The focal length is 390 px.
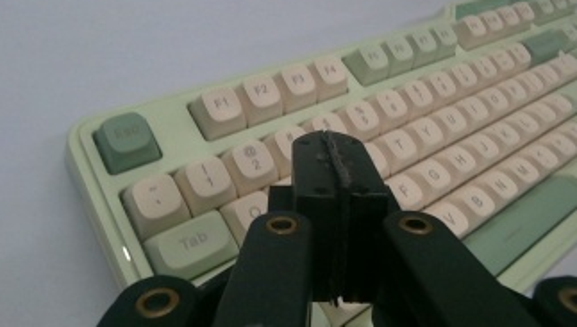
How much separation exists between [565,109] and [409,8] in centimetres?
13.8

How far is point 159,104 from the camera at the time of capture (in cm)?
15.7

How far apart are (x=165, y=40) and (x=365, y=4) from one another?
15.4 cm

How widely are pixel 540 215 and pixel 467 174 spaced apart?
1.42 inches

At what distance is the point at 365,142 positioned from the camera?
0.174 m

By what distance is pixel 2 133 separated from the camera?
16.7 centimetres

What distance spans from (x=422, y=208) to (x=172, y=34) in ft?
0.550

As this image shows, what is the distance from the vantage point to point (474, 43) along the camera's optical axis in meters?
0.232

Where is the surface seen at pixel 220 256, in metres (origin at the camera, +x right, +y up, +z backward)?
(-0.023, -0.031, -0.129)

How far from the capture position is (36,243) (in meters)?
0.145

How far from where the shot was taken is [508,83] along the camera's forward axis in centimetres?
21.8

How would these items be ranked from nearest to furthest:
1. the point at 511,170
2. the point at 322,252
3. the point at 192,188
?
the point at 322,252 < the point at 192,188 < the point at 511,170

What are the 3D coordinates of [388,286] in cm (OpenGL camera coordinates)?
(1.9, -2.4, -7.5)

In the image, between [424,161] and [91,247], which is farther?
[424,161]

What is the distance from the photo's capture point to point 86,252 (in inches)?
5.81

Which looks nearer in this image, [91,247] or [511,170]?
[91,247]

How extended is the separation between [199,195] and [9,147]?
0.096 metres

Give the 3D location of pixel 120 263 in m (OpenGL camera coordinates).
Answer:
(-0.054, -0.032, -0.124)

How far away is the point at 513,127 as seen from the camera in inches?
7.96

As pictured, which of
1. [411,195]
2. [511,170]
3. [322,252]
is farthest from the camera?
[511,170]

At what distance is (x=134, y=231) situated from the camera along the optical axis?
0.130 m

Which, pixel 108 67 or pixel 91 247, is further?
pixel 108 67

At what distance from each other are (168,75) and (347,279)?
0.164m
